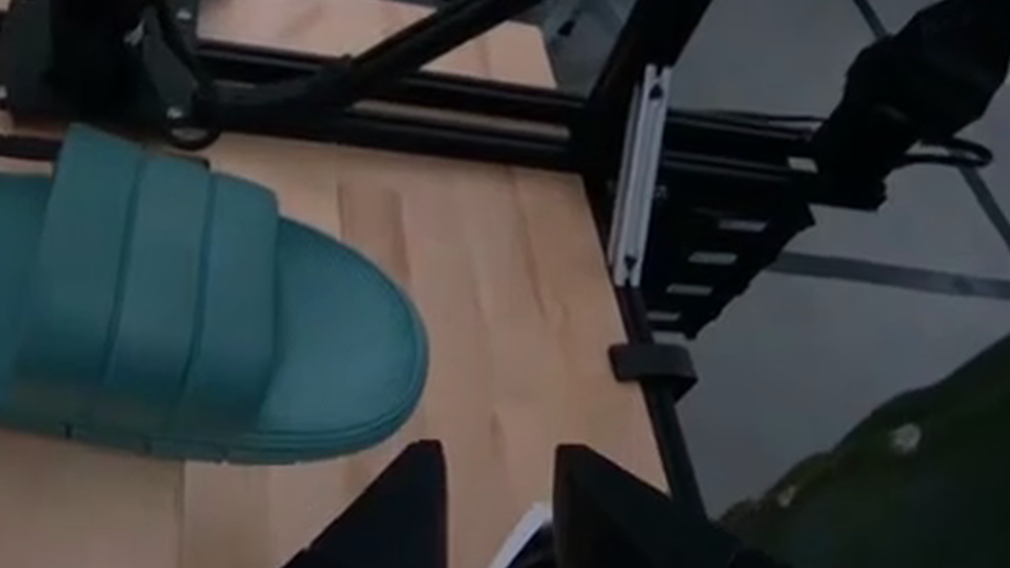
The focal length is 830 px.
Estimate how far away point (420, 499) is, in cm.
8.5
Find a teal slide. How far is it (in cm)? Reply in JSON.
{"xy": [114, 309], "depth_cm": 24.2}
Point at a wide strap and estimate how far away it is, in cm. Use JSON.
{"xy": [147, 350], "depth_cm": 24.6}
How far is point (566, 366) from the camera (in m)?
0.545
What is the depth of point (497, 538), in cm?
45.9
